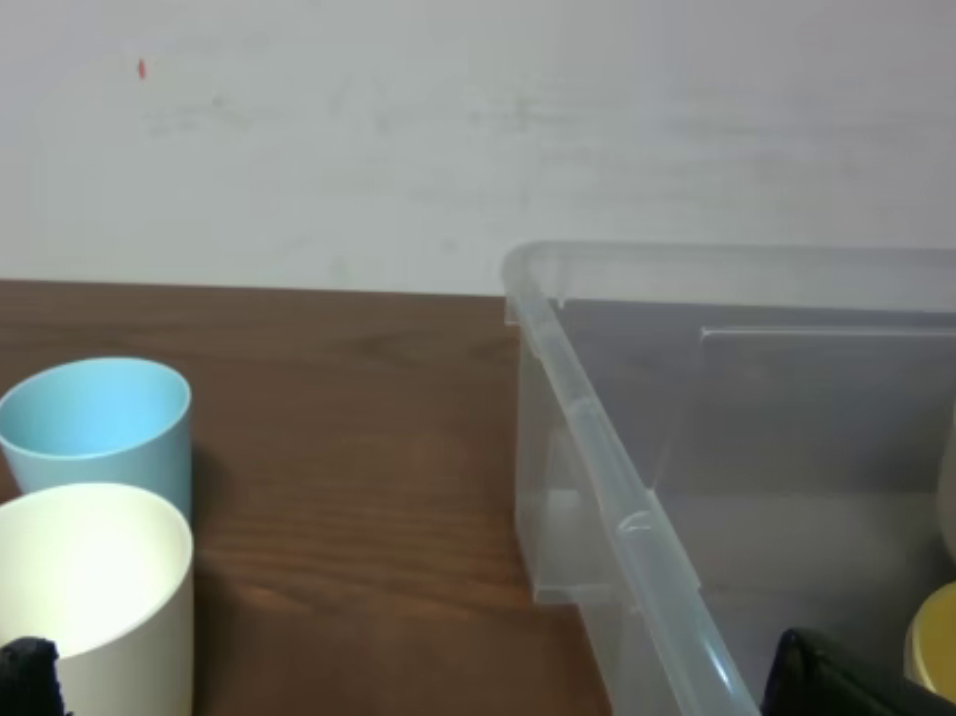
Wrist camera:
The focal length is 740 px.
### how far ahead along the gripper direction is the light blue cup
Answer in a sentence.
That'd be 0.230 metres.

### how far ahead along the gripper direction is the container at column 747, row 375
Answer in a sentence.
That'd be 0.256 metres.

### Work out how far left or right the light blue cup is from the claw. Tell me briefly.
0.140 metres to the left, approximately.

### Relative to the gripper, how far over to the left or right is the container? Tell me briefly.
Roughly 0.167 metres to the right.

